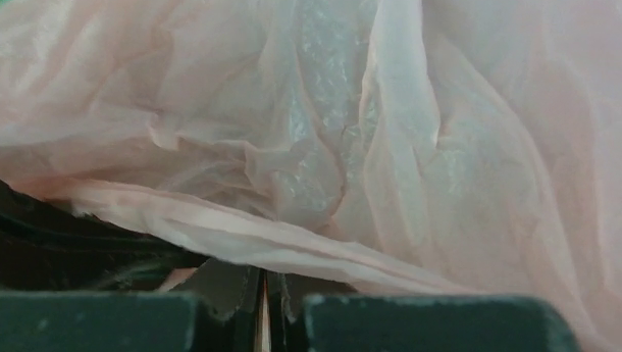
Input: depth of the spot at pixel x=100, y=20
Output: The depth is 0.153 meters.
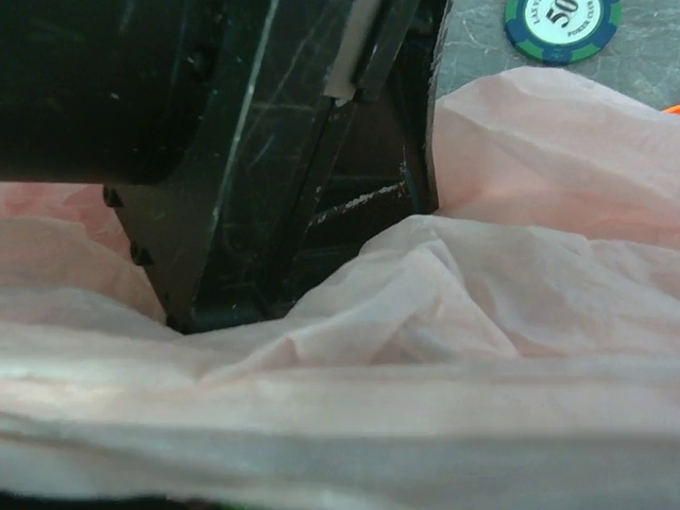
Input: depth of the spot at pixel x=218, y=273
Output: The depth is 0.064 meters.
